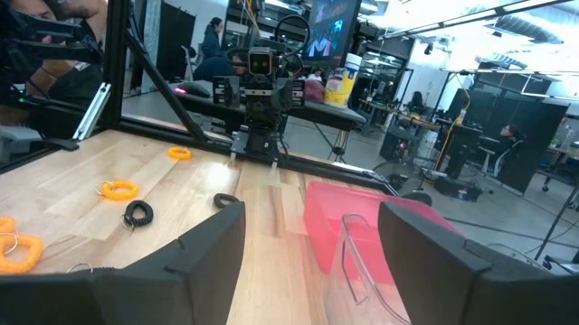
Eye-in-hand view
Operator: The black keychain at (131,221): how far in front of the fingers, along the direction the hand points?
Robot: around 9.4 inches
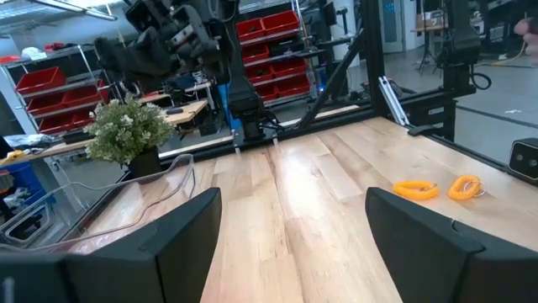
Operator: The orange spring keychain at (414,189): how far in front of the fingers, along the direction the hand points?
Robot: around 10.9 inches
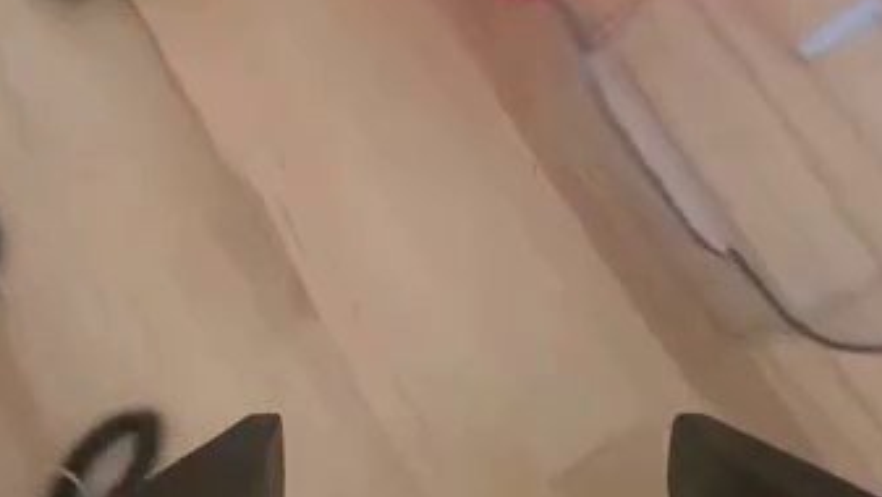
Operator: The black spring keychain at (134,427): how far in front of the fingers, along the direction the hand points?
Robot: around 9.0 inches
